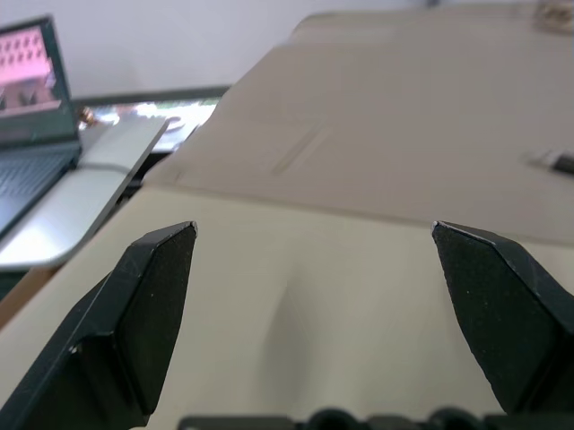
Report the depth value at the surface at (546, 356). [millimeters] That's 61 millimeters.
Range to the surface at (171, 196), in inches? Approximately 10.3 inches.
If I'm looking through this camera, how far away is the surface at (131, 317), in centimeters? Its depth is about 6.2 centimeters.
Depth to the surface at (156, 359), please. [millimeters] It's 72 millimeters away.
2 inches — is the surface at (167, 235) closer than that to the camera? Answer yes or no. No
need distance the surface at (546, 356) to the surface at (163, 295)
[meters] approx 0.073 meters
